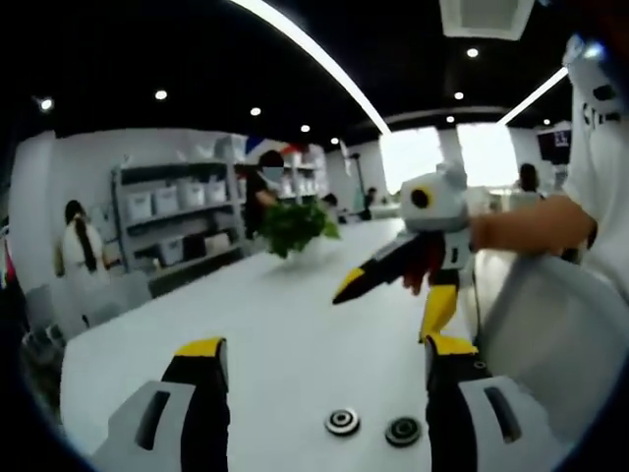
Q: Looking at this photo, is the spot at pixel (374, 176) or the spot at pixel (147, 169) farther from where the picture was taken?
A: spot at pixel (374, 176)
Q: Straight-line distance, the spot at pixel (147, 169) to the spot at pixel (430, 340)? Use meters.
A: 2.41
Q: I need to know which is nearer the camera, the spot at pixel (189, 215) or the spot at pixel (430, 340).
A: spot at pixel (430, 340)
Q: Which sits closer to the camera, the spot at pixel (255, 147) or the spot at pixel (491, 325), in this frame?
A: spot at pixel (491, 325)
